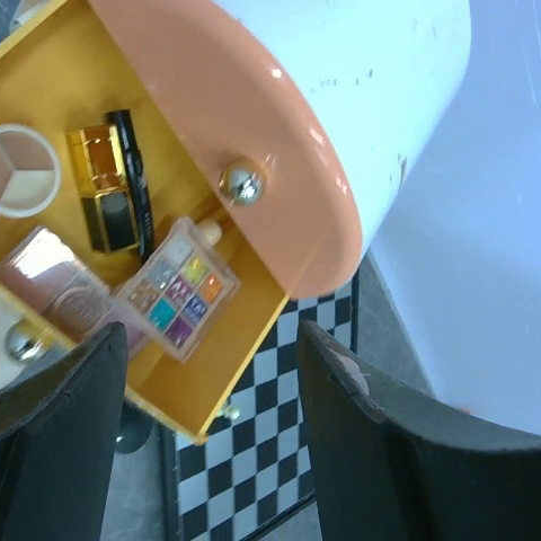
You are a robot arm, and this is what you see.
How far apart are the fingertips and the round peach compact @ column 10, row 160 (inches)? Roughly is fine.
Something like 7 in.
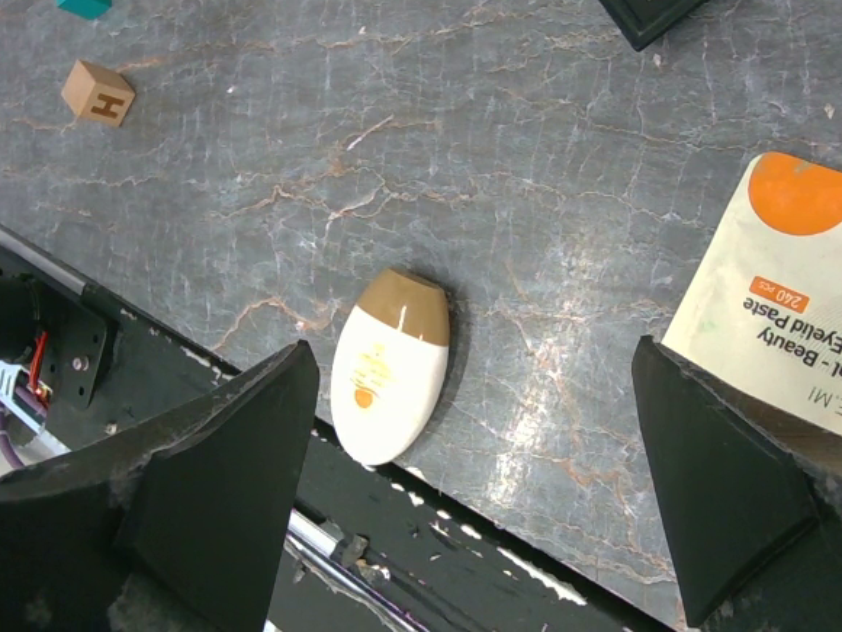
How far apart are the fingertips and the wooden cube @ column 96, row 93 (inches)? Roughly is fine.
Something like 16 in.
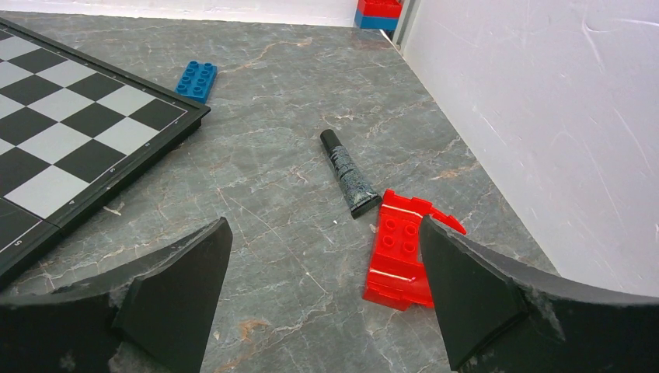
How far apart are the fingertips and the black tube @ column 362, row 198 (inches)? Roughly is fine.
Something like 5 in.
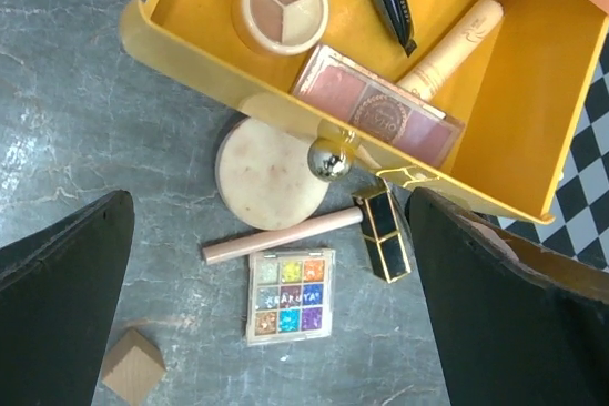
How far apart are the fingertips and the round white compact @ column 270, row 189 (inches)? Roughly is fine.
Something like 8 in.
